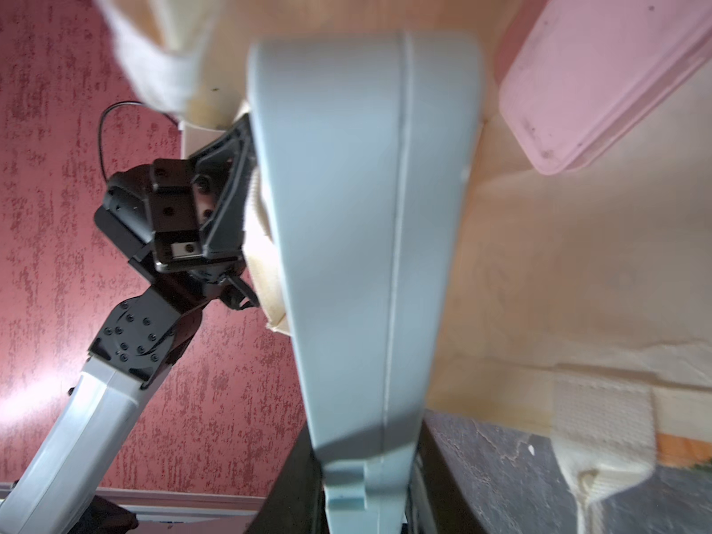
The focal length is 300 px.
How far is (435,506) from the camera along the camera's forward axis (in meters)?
0.06

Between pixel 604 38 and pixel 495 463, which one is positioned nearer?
pixel 604 38

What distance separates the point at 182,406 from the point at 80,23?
68.5 centimetres

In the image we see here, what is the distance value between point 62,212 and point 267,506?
726mm

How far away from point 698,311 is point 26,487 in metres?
0.48

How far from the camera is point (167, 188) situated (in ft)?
0.66

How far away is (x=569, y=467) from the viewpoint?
0.547ft

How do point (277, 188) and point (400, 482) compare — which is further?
point (400, 482)

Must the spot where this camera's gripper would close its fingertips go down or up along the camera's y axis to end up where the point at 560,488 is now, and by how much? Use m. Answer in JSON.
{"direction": "down", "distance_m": 0.092}

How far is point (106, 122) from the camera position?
1.752 feet

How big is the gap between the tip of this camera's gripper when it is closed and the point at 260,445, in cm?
67.9

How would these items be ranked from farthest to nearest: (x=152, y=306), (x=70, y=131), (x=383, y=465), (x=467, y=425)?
(x=70, y=131) > (x=467, y=425) > (x=152, y=306) > (x=383, y=465)

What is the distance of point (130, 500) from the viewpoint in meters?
0.64

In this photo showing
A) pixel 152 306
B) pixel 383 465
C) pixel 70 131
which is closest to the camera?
pixel 383 465

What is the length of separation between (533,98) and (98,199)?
0.69 metres

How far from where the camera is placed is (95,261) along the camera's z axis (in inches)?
22.25

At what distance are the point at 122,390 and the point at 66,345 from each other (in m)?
0.48

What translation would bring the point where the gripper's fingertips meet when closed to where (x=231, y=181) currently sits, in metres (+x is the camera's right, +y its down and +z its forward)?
(-0.077, -0.098, 0.085)

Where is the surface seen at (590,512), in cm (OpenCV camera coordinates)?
(14.0, 13.6, 18.0)

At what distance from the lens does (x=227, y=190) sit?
18.5 cm

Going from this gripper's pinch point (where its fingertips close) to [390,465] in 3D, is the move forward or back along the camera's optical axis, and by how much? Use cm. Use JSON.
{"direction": "back", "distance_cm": 2.0}

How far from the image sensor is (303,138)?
0.04 metres

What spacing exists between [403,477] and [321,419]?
0.03 metres

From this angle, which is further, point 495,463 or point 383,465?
point 495,463

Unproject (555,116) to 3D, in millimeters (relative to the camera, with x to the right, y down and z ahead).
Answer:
(131, -92, 194)

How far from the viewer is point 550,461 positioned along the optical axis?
0.22 metres

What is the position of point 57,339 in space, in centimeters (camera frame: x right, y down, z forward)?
(-57.6, 13.0, 58.1)
